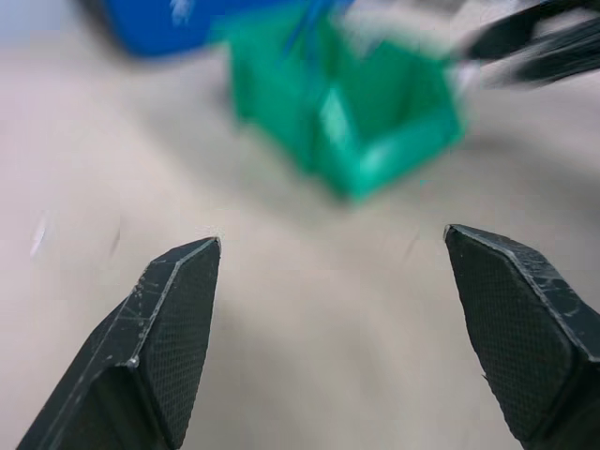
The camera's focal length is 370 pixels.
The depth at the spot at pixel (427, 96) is 28.1 centimetres.
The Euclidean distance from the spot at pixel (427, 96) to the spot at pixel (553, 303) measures 25.2 centimetres.
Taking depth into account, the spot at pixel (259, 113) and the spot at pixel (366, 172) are 10.8 centimetres apart.
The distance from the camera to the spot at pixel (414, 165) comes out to 28.5 centimetres.
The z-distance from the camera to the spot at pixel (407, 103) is 29.7 centimetres.
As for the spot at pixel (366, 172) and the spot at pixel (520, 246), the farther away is the spot at pixel (366, 172).
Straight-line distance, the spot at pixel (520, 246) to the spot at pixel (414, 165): 22.0 centimetres.
